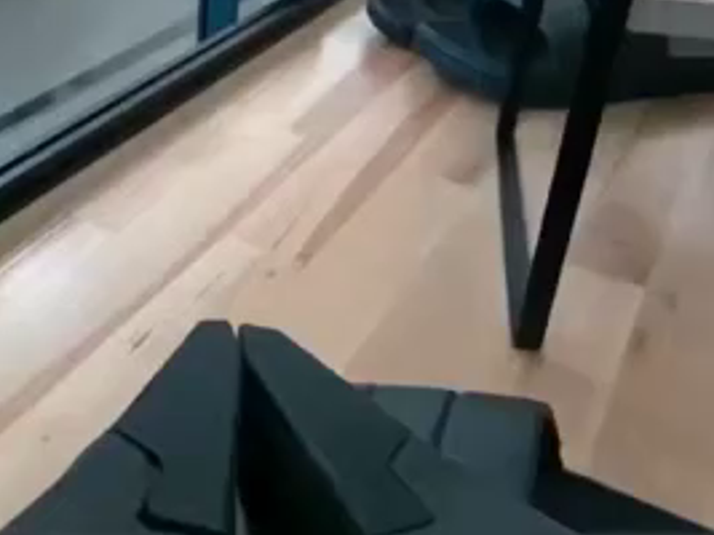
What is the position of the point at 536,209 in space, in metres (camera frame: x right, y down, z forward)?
(0.090, -0.031, 0.483)

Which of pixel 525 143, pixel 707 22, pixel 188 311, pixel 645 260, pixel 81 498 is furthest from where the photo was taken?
pixel 525 143

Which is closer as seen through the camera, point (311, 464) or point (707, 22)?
point (311, 464)

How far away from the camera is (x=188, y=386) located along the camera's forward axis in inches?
3.30

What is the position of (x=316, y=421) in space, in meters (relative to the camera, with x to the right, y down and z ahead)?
(-0.004, 0.014, 0.079)

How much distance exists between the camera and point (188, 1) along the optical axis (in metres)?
3.197

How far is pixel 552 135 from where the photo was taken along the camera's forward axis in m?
0.561

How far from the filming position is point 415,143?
53.4 centimetres

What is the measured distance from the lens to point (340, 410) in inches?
3.21

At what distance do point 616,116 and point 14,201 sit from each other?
390 mm

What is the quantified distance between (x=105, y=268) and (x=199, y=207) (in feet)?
0.237

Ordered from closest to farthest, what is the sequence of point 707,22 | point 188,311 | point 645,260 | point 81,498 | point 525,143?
1. point 81,498
2. point 707,22
3. point 188,311
4. point 645,260
5. point 525,143

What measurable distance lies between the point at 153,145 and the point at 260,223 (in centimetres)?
9.9

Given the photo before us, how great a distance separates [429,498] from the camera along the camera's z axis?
2.63 inches

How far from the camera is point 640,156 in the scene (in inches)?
21.84

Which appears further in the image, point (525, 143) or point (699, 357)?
point (525, 143)

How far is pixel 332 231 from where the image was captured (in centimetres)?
43.9

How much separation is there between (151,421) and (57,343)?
0.286 m

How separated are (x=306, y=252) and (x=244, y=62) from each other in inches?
9.44

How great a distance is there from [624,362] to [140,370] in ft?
0.649

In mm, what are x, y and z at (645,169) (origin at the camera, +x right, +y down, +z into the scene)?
(160, -57, 539)

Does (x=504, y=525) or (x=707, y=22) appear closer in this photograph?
(x=504, y=525)

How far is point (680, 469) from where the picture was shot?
13.35 inches
